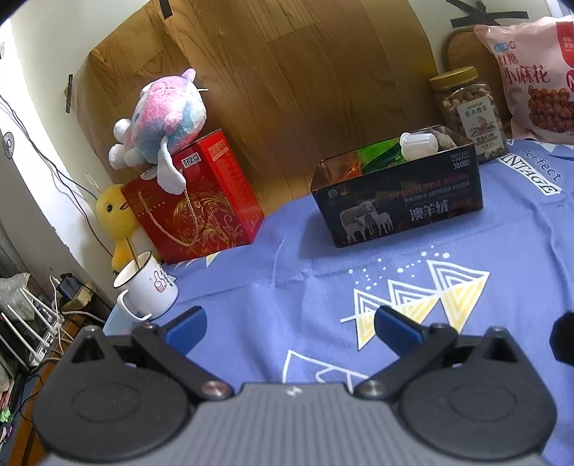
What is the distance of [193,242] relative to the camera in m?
0.455

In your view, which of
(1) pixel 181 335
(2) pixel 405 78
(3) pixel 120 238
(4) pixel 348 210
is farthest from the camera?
(3) pixel 120 238

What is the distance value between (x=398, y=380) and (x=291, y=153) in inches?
18.86

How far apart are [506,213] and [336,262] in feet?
0.723

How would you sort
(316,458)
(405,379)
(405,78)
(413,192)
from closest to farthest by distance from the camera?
(316,458) → (405,379) → (413,192) → (405,78)

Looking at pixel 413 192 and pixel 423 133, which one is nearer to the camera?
pixel 413 192

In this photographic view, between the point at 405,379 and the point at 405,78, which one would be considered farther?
the point at 405,78

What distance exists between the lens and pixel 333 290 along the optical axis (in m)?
0.280

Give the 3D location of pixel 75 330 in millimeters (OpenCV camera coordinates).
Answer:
(-580, 223, 508)

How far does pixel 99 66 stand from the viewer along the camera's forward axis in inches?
14.45

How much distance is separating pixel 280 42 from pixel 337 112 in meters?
0.164

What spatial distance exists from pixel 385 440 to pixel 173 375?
0.189 feet

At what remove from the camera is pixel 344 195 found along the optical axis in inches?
11.73

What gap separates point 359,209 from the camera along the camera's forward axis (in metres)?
0.304

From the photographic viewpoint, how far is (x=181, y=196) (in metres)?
0.423

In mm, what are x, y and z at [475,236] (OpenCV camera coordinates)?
(196, -10, 241)

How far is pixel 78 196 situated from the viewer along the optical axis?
0.565 m

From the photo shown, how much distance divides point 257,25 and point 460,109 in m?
0.362

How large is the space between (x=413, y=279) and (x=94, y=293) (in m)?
0.729

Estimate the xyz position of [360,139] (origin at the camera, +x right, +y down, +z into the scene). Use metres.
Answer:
(0.122, -0.198, 0.459)

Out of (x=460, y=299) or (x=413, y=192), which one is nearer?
(x=460, y=299)

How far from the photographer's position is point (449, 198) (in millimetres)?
272

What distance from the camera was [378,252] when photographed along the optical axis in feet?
0.976
